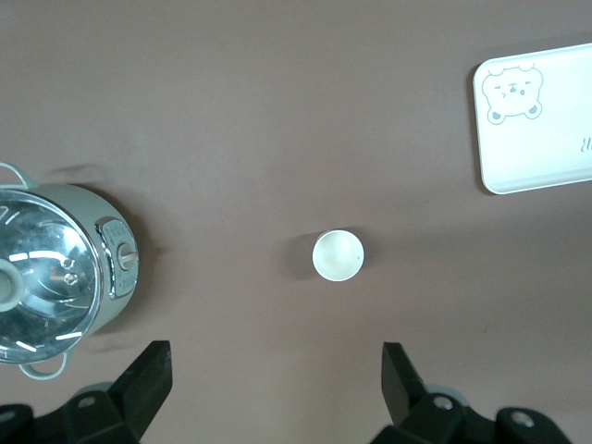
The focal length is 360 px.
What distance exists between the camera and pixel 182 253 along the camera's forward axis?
0.615 m

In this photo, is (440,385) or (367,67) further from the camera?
(440,385)

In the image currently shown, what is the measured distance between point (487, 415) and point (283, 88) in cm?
69.9

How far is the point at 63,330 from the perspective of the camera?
51.4cm

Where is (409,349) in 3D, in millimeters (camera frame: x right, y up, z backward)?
(200, -223, -647)

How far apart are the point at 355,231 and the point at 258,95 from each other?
278 millimetres

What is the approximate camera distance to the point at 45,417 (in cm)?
10.6

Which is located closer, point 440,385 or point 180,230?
point 180,230

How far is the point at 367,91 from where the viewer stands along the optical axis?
58.9cm

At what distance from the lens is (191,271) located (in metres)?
0.619

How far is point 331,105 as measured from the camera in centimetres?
59.0

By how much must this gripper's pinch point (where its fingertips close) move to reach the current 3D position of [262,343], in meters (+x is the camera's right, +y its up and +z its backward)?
(-0.055, -0.148, -0.475)

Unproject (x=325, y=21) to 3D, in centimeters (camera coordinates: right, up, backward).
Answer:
(4.2, 32.9, -57.3)

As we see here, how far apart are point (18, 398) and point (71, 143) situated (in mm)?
468

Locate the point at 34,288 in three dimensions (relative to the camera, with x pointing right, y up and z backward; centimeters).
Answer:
(-40.1, -9.4, -53.9)

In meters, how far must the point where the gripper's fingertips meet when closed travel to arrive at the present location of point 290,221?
0.454

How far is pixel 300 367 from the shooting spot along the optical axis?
2.121 feet

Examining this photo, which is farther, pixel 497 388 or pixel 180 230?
pixel 497 388

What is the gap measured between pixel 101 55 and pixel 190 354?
1.720 ft

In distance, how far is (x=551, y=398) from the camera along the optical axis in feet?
2.186

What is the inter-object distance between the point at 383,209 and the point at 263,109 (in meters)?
0.262

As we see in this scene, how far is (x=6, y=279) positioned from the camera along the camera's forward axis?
1.446ft

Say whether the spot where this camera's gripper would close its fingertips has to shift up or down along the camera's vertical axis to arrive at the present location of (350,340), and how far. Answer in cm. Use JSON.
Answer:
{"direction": "down", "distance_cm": 14.4}

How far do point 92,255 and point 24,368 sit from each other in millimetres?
223

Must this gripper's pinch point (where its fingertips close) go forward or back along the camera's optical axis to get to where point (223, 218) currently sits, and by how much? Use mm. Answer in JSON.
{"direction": "forward", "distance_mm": 445}
